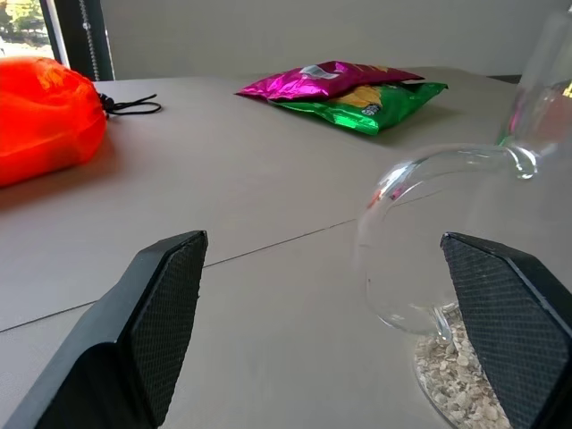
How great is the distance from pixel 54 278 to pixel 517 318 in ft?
0.666

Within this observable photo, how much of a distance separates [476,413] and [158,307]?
13.5cm

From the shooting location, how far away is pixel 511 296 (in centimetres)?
7.2

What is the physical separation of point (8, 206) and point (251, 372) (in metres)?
0.205

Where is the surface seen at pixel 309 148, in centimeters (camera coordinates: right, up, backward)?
(2.1, 6.5, -34.5)

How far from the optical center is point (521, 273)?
0.071m

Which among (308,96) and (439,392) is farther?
(308,96)

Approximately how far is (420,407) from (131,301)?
0.423 ft

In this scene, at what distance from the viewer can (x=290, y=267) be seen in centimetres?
20.1

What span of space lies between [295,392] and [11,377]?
11.3 cm

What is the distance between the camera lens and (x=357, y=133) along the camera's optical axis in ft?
1.285

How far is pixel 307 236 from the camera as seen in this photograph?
22.5 cm

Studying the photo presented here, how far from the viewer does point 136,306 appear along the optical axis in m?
0.062

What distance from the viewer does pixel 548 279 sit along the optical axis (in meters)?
0.069

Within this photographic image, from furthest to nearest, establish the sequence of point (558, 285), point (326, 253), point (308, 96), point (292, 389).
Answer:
1. point (308, 96)
2. point (326, 253)
3. point (292, 389)
4. point (558, 285)

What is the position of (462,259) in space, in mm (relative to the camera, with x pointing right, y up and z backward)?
(46, -12, -93)

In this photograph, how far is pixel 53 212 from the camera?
0.230 m

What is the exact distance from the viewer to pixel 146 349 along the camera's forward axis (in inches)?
2.49

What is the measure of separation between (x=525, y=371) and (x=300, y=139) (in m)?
0.318

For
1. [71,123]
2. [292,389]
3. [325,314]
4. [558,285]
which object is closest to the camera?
[558,285]

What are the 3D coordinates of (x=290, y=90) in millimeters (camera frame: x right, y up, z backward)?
(3, 153, -429)

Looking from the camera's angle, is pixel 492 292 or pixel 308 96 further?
pixel 308 96

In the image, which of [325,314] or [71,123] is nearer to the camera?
[325,314]
